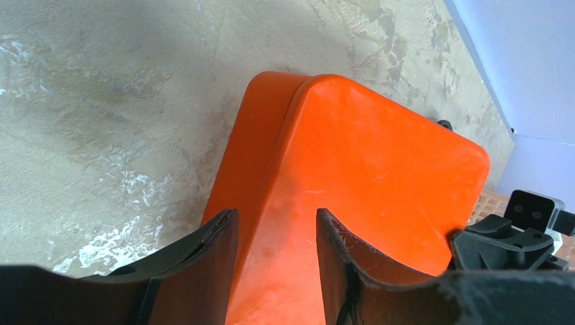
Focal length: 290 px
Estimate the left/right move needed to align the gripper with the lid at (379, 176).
Right: 2.5 inches
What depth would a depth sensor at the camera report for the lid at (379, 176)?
7.3 inches
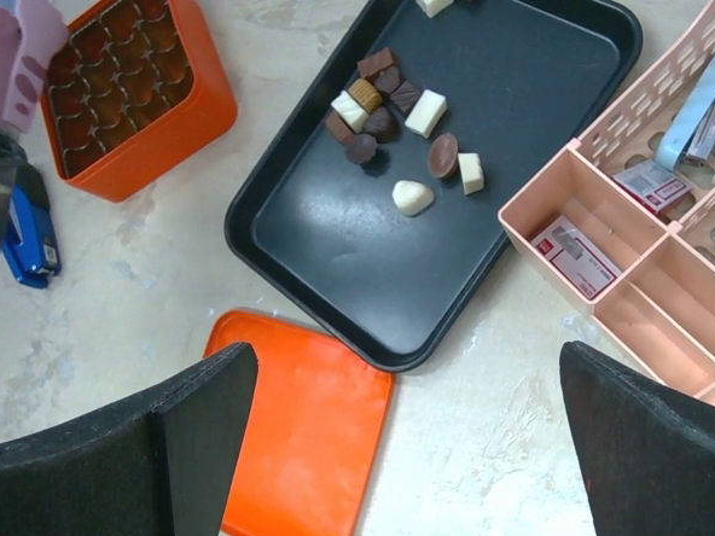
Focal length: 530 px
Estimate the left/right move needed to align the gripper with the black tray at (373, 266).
Left: 1.2 inches
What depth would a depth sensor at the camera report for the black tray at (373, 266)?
18.0 inches
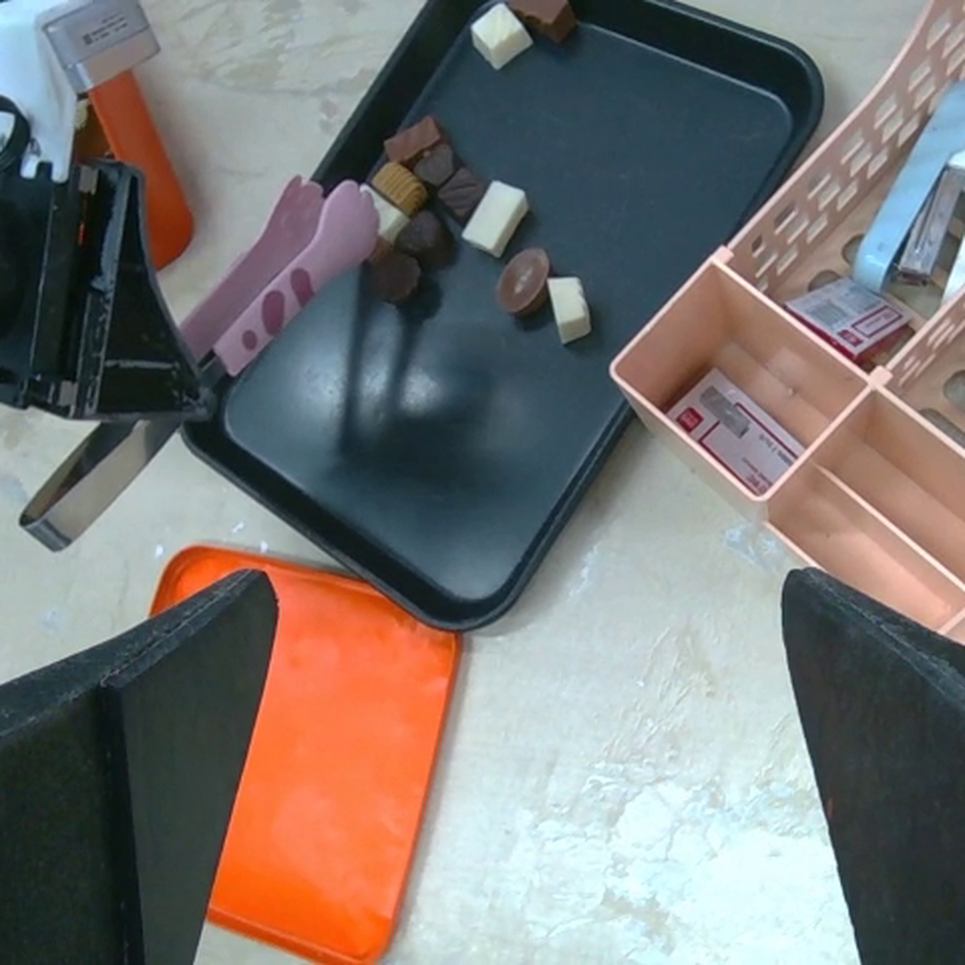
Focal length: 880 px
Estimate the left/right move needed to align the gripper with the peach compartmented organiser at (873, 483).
Right: 6.1 inches
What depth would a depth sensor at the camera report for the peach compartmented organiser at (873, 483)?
15.5 inches
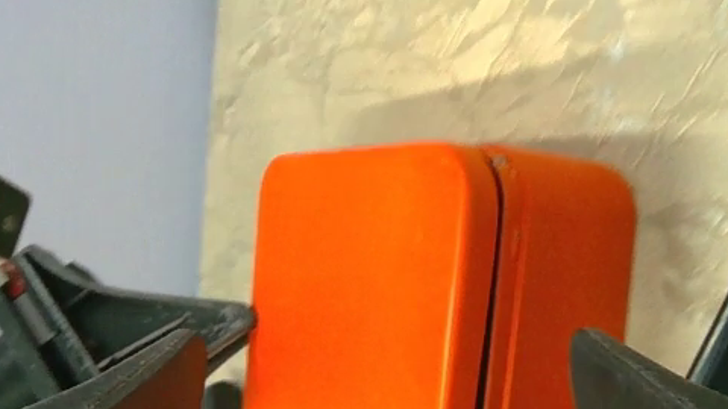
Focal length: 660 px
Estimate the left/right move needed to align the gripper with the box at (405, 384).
Right: 0.2 inches
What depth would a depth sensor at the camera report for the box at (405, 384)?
8.4 inches
